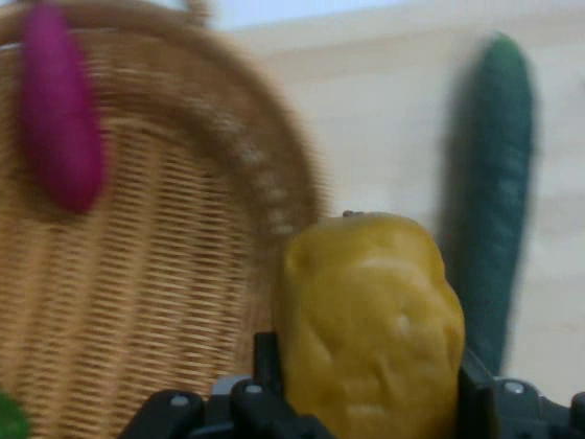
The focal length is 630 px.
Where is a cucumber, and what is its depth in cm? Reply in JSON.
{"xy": [502, 128], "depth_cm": 36.6}
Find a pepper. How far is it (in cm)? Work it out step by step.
Position in the image: (370, 321)
Edge pixels: (279, 337), (463, 337)
Apparent size = 463 - 279 = 184 px
Real size ≈ 4.5 cm
Distance from the camera = focal length * real size / apparent size = 630 * 4.5 / 184 = 15.4 cm
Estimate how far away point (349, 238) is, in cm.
16.1
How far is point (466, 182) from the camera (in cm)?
37.1
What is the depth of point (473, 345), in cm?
33.9
